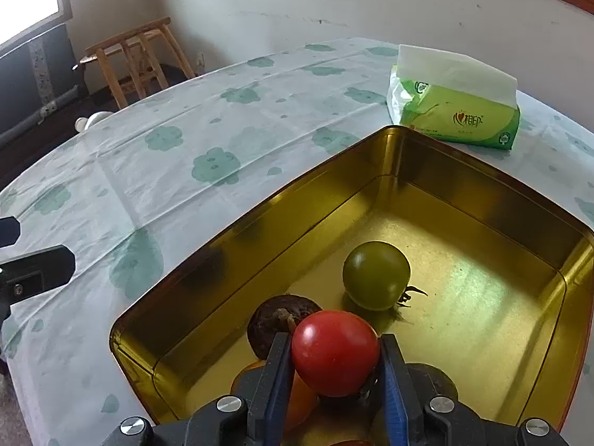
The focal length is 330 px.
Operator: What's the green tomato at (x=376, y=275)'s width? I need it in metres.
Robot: 0.037 m
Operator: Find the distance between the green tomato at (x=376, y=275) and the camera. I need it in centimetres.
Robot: 16.6 cm
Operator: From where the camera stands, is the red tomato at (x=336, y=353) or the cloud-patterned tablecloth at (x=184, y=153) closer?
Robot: the red tomato
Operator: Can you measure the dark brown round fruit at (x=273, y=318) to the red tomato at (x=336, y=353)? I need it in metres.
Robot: 0.057 m
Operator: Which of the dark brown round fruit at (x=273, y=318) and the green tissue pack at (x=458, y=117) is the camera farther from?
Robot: the green tissue pack
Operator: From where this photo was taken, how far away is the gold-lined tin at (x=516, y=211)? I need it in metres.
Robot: 0.203 m
